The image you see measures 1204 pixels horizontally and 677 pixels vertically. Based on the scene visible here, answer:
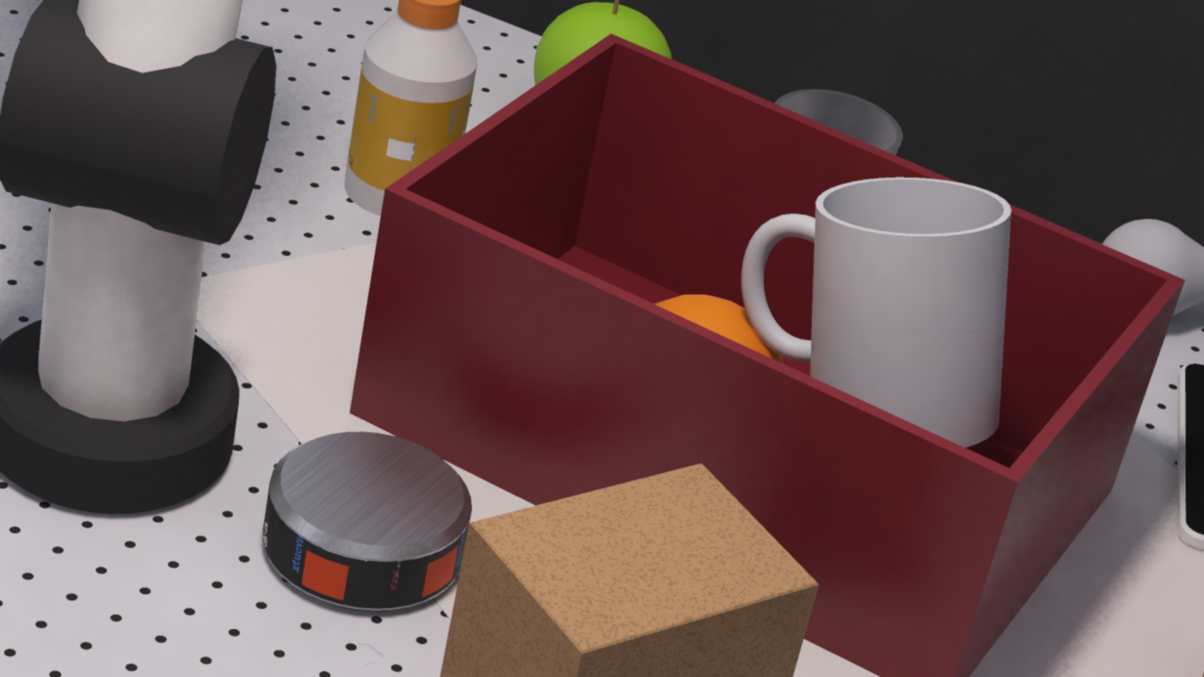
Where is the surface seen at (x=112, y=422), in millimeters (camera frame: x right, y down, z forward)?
(-205, 35, 1197)

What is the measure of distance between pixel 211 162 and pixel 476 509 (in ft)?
0.724

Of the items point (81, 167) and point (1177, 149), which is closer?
point (81, 167)

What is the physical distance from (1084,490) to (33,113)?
0.491 m

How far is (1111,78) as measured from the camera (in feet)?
5.794

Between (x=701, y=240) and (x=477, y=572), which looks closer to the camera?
(x=477, y=572)

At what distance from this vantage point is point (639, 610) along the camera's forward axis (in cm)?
106.3

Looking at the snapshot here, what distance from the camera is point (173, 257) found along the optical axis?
1.161m

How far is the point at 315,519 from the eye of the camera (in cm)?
116.6

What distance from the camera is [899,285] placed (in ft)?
3.866

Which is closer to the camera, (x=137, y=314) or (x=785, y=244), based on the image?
(x=137, y=314)

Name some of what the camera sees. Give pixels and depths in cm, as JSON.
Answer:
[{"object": "bottle", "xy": [408, 96], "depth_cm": 139.3}, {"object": "mug", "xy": [900, 299], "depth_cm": 118.0}]

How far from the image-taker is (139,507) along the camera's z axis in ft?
3.935

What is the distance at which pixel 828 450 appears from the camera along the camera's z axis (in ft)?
3.826

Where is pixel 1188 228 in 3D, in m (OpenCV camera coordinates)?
(0.367, -0.069, 1.789)

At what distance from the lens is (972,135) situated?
5.989 ft

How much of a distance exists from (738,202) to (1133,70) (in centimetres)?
47.3

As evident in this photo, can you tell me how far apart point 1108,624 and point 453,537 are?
11.78 inches
